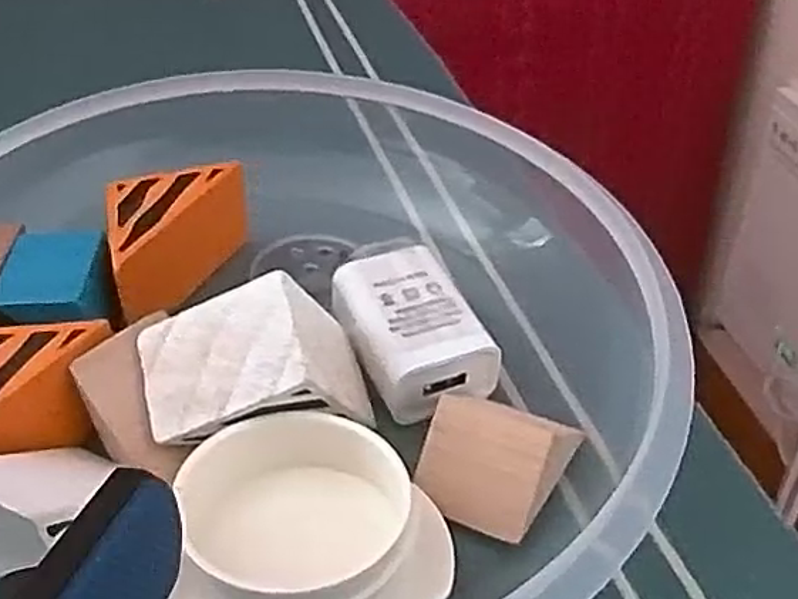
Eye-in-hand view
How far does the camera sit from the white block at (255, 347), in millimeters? It's roughly 186 millimeters from the lens.
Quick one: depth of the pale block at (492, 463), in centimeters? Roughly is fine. Looks like 20 centimeters.
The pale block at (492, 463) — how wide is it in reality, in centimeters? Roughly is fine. I'd put it at 3 centimeters.
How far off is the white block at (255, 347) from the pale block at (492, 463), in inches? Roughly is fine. Just about 2 inches.
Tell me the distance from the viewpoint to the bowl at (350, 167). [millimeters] The camera is 292 millimeters from the bowl at (350, 167).
